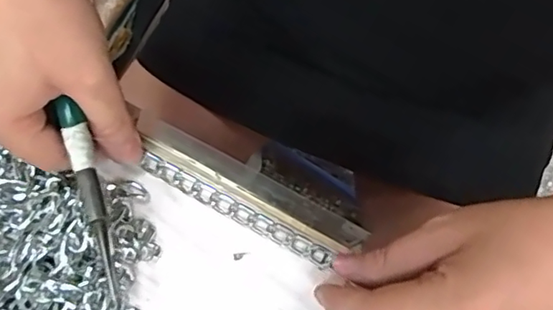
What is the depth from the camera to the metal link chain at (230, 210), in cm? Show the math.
Edges: (145, 152), (332, 263)
Physical span across the view ≈ 12.5 cm
Span in pixels = √((332 − 145)² + (263 − 152)²) = 217 px
Focal length ≈ 530 px
Depth = focal length × physical span ÷ span in pixels = 530 × 12.5 ÷ 217 = 30.5 cm
